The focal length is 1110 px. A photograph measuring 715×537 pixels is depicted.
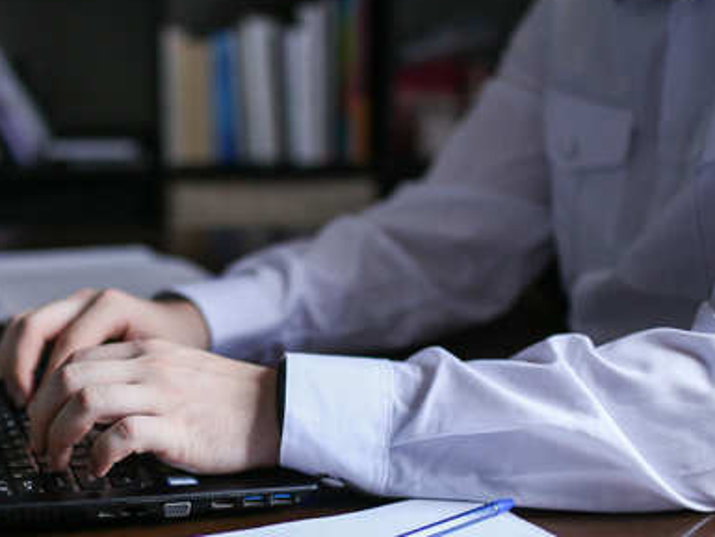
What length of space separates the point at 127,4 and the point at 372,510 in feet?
7.30

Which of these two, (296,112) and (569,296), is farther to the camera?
(296,112)

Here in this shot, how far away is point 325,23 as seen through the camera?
2.42m

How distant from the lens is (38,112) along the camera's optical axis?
2.44 metres

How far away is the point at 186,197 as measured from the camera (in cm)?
251

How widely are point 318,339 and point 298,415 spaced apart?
36 centimetres

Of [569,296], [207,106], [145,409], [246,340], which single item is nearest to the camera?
[145,409]

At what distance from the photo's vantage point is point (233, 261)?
1321mm

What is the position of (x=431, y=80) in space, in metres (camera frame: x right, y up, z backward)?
(0.17, 0.44, -2.61)

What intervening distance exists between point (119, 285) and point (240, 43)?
4.45ft

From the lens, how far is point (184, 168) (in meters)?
2.50

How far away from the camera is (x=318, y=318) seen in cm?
99

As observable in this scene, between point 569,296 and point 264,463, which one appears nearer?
point 264,463

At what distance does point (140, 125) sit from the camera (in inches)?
105

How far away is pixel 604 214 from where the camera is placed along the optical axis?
1040 mm

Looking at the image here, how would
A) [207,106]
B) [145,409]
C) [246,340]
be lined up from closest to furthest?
[145,409] < [246,340] < [207,106]

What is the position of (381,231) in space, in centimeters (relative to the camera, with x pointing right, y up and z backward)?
(2, 4, -109)

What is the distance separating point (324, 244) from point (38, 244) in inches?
20.0

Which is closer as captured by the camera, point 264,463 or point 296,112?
point 264,463

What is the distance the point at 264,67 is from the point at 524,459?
6.16 ft

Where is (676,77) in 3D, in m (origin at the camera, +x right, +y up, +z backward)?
(0.26, 0.16, -0.93)

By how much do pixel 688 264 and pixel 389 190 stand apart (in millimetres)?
1736

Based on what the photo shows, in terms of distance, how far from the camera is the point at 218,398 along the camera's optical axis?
2.10 feet
